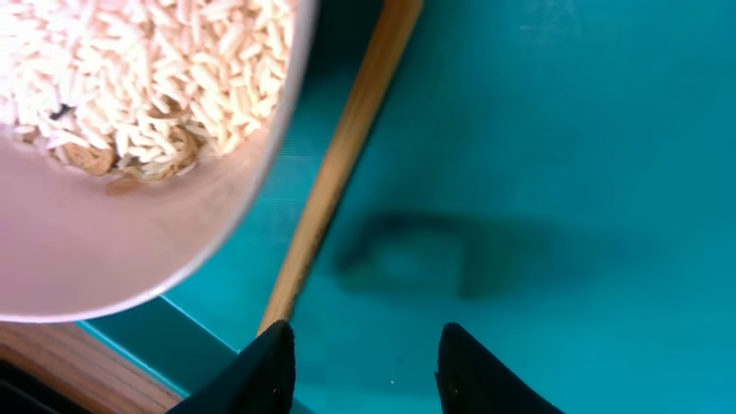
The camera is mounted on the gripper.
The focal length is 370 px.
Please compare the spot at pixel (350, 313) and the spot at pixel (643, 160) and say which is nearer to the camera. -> Should be the spot at pixel (643, 160).
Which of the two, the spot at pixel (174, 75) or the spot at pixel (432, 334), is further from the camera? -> That's the spot at pixel (432, 334).
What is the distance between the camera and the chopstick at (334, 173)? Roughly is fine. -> Looks like 9 cm.
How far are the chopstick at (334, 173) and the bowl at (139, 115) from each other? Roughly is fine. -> 4 cm or so.
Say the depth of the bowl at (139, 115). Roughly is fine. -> The camera is 8 cm from the bowl at (139, 115).
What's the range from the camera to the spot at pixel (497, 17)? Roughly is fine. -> I'd estimate 7 cm.
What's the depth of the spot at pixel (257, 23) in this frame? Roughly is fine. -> 7 cm, roughly.
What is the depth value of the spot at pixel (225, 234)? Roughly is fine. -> I'd estimate 5 cm.
